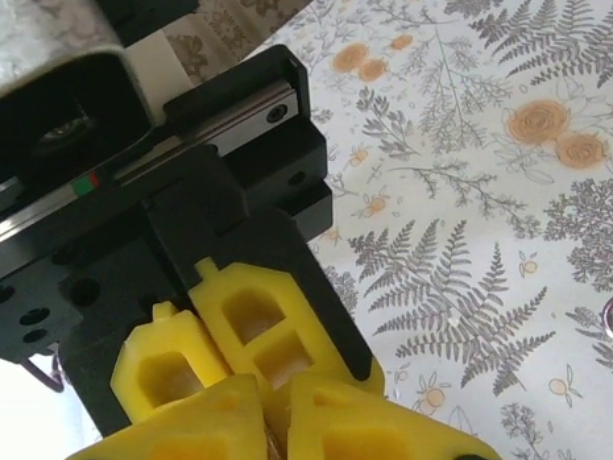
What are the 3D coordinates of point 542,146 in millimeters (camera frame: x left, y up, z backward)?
(-165, 59, -369)

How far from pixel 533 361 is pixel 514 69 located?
9.25 inches

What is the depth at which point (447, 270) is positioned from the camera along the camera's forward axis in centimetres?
35.8

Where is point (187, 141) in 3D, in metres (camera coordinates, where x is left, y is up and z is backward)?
(0.027, 0.020, -0.117)

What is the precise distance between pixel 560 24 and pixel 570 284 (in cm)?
22.5

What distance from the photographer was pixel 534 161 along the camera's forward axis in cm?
36.6

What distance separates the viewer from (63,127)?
8.0 cm

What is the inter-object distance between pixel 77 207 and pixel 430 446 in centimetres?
7.7

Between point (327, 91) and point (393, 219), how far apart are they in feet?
0.60

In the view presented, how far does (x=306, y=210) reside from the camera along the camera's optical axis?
0.15m

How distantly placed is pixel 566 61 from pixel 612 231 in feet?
0.49

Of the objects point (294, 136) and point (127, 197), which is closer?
point (127, 197)

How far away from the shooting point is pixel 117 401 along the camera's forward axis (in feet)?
0.33

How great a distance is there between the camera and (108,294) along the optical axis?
0.11 metres

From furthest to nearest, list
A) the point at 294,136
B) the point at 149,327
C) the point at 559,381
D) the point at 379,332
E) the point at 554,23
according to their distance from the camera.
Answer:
the point at 554,23
the point at 379,332
the point at 559,381
the point at 294,136
the point at 149,327

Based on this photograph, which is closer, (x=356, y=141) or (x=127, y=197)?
(x=127, y=197)

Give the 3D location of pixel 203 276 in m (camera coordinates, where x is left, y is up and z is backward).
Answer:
(0.020, -0.009, -0.101)

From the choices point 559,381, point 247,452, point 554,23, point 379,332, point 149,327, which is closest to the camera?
point 247,452

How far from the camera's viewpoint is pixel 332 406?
0.08 meters

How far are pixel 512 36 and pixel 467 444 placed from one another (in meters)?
0.44

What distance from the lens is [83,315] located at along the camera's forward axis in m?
0.10

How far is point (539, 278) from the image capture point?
0.33 metres

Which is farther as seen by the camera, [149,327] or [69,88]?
[149,327]
